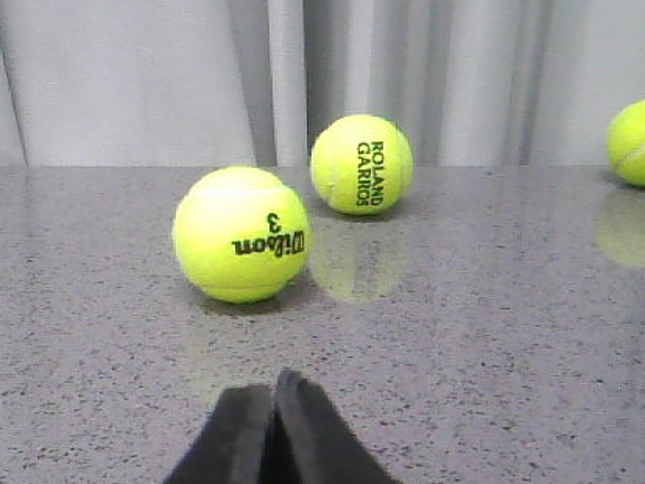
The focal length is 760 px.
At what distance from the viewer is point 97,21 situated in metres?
0.605

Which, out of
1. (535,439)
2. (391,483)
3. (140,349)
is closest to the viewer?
(391,483)

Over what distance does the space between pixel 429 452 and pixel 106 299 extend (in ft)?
0.640

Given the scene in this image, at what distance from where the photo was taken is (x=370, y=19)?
24.03 inches

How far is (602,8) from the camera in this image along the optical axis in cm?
62.8

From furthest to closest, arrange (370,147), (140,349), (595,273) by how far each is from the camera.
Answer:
(370,147) > (595,273) > (140,349)

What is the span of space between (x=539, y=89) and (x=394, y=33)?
135 millimetres

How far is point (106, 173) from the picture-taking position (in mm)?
628

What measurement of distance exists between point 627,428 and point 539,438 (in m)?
0.034

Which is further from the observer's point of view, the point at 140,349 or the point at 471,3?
the point at 471,3

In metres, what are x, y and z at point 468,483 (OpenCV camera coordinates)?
(0.048, 0.080, 0.258)

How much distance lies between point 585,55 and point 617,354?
370 mm

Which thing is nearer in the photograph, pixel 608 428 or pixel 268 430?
pixel 268 430

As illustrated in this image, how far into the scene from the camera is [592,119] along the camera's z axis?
2.159 ft

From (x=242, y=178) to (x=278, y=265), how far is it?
46 millimetres

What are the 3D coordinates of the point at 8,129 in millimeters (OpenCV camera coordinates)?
(-266, -95, 636)

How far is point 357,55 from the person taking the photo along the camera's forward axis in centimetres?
62.7

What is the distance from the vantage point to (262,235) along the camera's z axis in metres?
0.355

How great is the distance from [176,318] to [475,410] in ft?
0.493

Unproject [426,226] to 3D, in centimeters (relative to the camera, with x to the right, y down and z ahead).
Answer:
(6.7, -1.0, 50.6)

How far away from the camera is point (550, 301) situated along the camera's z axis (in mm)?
396

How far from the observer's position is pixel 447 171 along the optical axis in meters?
0.638

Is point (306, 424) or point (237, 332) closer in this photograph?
point (306, 424)
